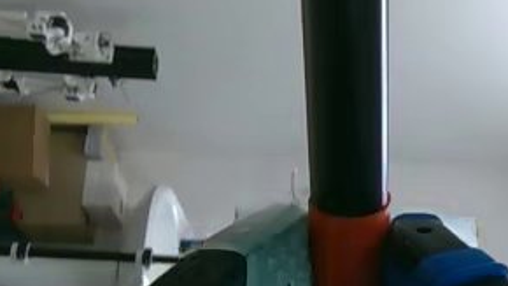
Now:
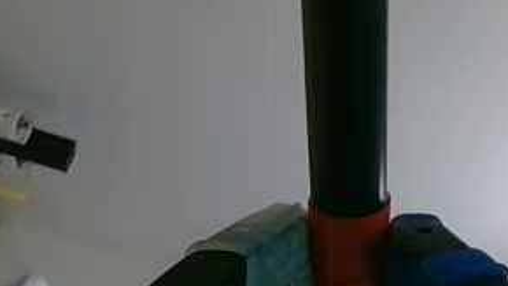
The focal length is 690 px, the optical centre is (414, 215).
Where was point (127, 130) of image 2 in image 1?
[198, 26]
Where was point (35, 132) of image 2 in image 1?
[117, 48]
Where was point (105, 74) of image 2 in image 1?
out of view
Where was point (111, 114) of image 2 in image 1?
[179, 14]
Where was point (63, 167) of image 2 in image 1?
[152, 75]
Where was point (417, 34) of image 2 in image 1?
out of view
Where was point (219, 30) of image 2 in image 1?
out of view
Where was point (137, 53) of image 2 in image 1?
out of view
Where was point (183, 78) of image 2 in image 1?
out of view
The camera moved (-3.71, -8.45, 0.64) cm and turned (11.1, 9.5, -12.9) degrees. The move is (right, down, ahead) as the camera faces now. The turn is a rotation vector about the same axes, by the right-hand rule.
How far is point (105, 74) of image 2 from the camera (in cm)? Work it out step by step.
Same point in image 1: out of view, so can't triangulate
Estimated depth ≈ 158.0 cm
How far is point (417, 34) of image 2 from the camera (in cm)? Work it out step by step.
Same point in image 1: out of view, so can't triangulate
Estimated depth ≈ 136.2 cm
